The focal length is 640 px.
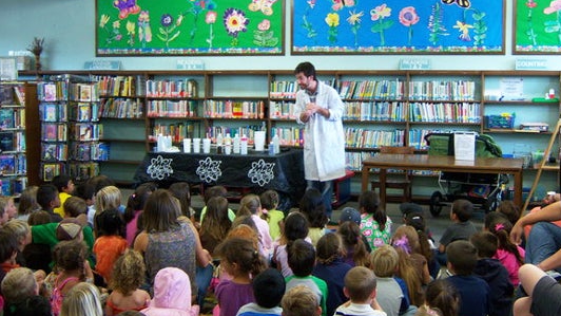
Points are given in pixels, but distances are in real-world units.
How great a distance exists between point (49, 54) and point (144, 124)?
2.06 meters

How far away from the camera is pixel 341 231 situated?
3.82m

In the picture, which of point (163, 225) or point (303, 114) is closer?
point (163, 225)

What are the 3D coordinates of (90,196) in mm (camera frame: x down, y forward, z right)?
(306, 5257, -1537)

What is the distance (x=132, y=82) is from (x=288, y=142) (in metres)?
2.58

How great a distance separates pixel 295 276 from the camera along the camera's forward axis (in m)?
3.14

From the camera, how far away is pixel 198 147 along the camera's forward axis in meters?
7.31

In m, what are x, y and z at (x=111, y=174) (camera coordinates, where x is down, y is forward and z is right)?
(0.26, 10.13, -2.64)

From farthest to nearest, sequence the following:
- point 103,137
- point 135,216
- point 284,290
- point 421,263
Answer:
point 103,137, point 135,216, point 421,263, point 284,290

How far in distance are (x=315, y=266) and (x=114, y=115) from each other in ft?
23.0

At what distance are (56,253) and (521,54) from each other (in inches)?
261

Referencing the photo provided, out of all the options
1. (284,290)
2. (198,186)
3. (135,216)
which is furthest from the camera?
(198,186)

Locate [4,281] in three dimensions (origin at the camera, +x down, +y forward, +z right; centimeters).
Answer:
(53, 281, -118)

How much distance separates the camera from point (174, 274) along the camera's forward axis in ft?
9.60

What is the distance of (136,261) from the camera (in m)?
2.98

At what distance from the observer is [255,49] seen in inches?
360

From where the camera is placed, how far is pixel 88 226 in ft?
14.3

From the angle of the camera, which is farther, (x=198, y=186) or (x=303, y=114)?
(x=198, y=186)

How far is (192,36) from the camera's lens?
9.45 m

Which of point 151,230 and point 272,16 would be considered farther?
point 272,16

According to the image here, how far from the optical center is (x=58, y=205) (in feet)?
16.2

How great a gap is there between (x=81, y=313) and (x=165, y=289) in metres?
0.52

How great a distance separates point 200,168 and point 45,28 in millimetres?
4940
